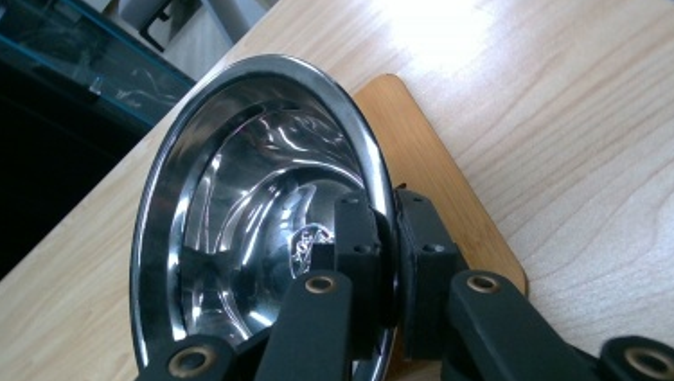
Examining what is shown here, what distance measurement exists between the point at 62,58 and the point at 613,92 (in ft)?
6.034

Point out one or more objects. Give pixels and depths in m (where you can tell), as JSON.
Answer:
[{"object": "board", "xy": [439, 194]}, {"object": "bowl", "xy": [238, 218], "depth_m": 0.192}]

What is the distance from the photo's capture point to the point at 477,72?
172 millimetres

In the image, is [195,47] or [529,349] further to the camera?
[195,47]

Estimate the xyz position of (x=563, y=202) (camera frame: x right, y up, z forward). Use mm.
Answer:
(74, -4, 125)

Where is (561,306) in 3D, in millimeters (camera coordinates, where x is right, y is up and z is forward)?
(67, -35, 113)

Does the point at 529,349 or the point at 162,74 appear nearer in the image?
the point at 529,349

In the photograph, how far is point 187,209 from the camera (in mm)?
192

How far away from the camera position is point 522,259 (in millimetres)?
126

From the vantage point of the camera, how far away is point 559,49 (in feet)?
0.493

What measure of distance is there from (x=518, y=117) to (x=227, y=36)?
1.523 meters

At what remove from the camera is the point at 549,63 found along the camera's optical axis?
151mm

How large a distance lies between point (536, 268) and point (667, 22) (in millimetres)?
95

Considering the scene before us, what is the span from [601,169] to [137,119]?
1.523 meters

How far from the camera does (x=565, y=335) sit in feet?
0.359

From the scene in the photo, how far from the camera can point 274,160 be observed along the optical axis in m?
0.185

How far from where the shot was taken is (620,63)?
0.133 metres
